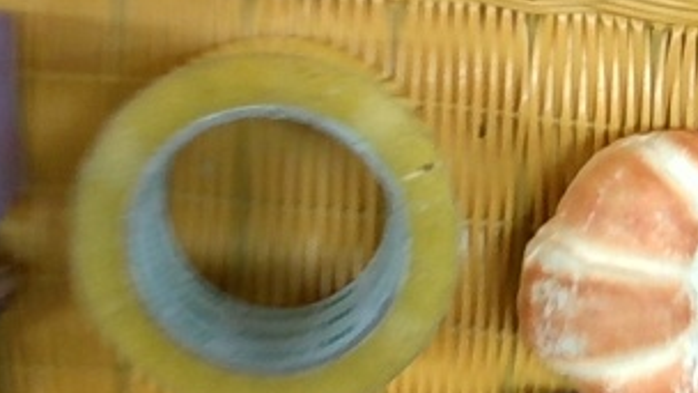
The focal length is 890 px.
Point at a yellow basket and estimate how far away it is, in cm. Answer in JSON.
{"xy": [554, 5], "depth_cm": 27.9}
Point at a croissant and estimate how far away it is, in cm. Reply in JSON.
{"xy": [616, 313], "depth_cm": 26.4}
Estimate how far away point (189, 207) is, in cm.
30.3
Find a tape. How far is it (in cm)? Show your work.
Pixel: (233, 355)
Endpoints: (133, 98), (401, 366)
Apparent size = √((401 − 133)² + (366 − 98)²) = 379 px
Actual size ≈ 11.0 cm
Distance = focal length × actual size / apparent size = 890 × 11.0 / 379 = 25.8 cm
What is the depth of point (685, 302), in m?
0.268
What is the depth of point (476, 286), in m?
0.312
